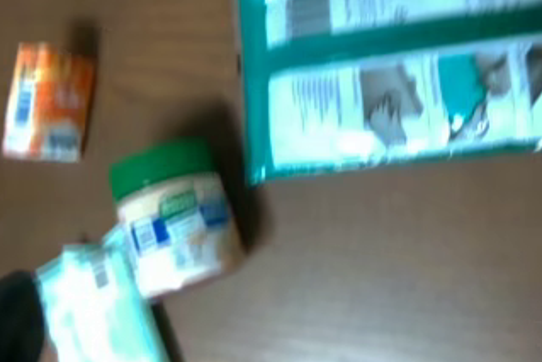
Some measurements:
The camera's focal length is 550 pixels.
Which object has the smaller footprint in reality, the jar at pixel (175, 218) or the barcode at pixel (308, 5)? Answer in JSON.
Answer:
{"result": "barcode"}
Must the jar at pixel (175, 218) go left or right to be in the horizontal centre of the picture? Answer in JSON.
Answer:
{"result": "right"}
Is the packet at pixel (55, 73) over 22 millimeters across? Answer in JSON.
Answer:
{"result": true}
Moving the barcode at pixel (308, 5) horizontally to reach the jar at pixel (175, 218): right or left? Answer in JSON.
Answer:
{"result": "left"}
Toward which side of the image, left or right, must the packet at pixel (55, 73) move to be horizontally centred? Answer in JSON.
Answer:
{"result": "right"}
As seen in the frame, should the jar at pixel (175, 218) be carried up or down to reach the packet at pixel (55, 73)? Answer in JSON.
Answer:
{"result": "up"}
